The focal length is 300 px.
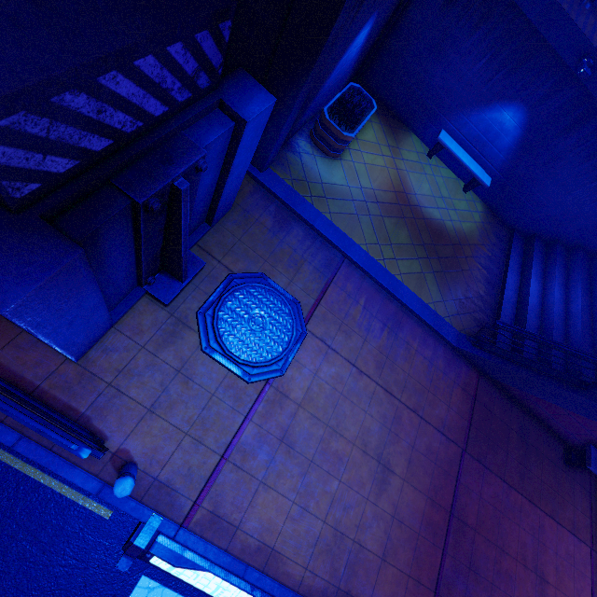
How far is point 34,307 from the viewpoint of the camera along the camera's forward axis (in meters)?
2.49

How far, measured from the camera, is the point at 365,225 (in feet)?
26.2

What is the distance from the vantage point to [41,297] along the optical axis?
2.47 m

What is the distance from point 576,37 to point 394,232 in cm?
619

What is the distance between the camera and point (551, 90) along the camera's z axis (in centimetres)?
820

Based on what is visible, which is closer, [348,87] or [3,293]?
[3,293]

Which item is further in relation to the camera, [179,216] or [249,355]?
[249,355]

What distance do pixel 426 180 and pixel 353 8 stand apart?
6123mm

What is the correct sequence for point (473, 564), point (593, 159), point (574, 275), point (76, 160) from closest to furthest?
point (76, 160) → point (473, 564) → point (593, 159) → point (574, 275)

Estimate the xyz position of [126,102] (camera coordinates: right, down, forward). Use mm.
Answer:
(-1500, -1711, 2602)

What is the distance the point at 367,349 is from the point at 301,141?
568 centimetres

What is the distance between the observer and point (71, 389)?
434cm

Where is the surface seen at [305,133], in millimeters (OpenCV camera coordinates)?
(190, -4481, 8125)

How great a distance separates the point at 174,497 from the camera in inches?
175

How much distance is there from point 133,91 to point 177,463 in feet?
15.8

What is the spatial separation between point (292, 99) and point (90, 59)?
4.06m

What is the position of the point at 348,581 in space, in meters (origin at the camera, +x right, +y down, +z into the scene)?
(0.86, 4.86, 5.12)

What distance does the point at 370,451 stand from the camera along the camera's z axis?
20.0 ft

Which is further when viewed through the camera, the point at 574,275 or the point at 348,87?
the point at 574,275

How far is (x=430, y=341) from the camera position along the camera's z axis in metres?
7.82

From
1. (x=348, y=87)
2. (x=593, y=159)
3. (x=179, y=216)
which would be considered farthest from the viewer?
(x=593, y=159)

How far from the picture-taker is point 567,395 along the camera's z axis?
736 centimetres

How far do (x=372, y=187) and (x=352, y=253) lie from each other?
257 centimetres
